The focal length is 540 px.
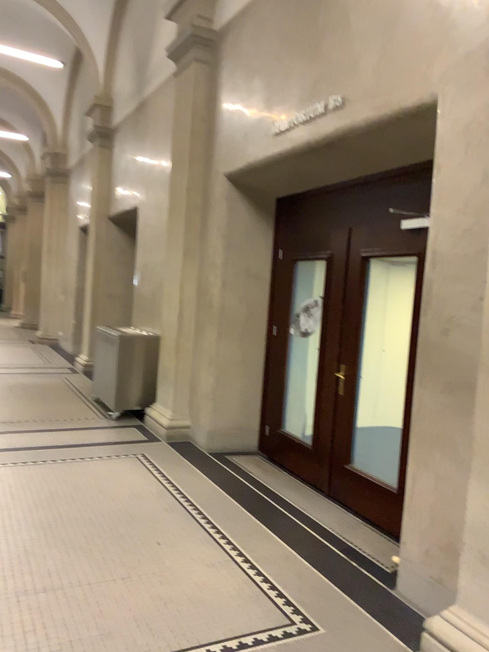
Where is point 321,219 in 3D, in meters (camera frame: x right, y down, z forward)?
(0.68, -0.88, 4.77)

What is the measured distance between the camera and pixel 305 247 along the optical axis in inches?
195

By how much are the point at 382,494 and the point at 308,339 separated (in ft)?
4.94

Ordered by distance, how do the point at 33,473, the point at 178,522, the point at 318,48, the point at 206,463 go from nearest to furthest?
the point at 178,522, the point at 318,48, the point at 33,473, the point at 206,463

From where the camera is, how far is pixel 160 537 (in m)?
3.44

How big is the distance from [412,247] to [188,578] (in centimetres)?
254

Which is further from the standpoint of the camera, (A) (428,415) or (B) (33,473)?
(B) (33,473)

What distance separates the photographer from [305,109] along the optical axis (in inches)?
160

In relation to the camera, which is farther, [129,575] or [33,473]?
[33,473]

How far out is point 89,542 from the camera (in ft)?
10.8

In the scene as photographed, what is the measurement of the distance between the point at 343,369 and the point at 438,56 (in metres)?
2.32

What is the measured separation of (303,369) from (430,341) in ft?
7.03

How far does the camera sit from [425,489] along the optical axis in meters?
2.83

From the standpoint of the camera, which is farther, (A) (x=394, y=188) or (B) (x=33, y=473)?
(B) (x=33, y=473)

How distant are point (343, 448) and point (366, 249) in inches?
62.6

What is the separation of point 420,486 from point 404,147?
6.91 feet

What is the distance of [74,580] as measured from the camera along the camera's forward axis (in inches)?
113

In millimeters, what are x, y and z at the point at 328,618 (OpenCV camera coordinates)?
(426, 1505, 2725)

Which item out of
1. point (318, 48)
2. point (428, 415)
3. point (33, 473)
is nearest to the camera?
point (428, 415)

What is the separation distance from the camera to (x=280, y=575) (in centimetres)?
309

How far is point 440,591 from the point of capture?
2.76 m

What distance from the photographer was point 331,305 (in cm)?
450

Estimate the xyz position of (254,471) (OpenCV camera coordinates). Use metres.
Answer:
(0.10, 1.36, 4.86)
